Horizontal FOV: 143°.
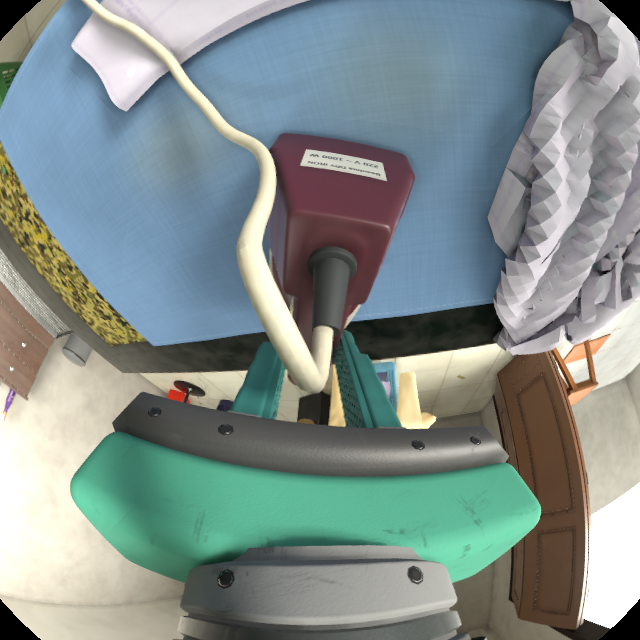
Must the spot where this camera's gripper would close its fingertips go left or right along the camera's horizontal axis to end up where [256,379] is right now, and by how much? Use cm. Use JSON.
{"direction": "left", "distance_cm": 2.4}

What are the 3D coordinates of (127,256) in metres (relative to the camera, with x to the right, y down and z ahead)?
(-0.242, -0.080, 0.252)

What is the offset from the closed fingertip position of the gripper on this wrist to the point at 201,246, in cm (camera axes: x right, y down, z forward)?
(-12.0, -9.4, 3.6)

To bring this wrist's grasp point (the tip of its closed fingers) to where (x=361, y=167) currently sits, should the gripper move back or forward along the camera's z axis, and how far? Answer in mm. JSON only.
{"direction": "back", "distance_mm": 75}

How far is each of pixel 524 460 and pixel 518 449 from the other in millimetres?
107

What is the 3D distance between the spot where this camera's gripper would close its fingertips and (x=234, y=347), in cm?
22.9

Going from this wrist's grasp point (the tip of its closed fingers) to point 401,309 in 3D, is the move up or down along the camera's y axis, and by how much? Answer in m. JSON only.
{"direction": "up", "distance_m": 0.029}

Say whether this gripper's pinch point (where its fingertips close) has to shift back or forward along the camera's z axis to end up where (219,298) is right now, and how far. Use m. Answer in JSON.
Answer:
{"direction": "forward", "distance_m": 0.097}

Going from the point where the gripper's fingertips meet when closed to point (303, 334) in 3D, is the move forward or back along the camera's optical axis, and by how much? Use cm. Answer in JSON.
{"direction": "back", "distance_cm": 3.7}

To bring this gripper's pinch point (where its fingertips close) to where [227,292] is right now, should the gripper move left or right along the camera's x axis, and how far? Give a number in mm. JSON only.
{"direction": "left", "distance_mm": 106}

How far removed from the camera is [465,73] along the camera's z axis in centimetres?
10.1

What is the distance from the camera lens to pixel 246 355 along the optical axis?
40.9 centimetres

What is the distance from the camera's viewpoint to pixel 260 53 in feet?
0.346

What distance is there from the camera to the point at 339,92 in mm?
131

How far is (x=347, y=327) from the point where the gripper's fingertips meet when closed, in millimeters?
135

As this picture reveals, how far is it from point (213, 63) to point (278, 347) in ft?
0.689

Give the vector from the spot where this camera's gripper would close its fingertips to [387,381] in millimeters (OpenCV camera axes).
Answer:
(438, 378, 1362)

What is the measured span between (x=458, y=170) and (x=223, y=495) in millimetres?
244

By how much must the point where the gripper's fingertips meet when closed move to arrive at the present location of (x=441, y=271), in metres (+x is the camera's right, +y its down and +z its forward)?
(0.136, -0.068, 0.043)

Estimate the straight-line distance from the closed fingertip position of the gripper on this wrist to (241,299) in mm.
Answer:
139
